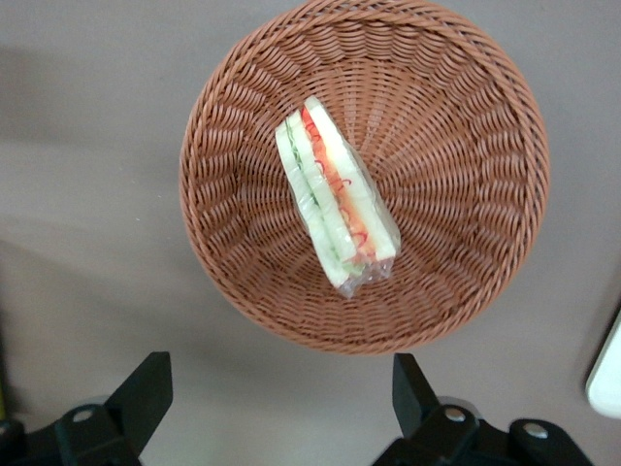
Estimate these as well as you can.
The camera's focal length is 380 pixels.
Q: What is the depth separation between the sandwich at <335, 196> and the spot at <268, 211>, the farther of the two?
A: 101 millimetres.
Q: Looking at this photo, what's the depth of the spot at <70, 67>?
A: 338 millimetres.
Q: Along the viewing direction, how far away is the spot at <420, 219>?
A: 346 millimetres.
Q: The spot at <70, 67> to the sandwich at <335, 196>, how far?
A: 278 millimetres.
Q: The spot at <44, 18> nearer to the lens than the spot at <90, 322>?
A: Yes.
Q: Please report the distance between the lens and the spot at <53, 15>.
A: 324 millimetres.
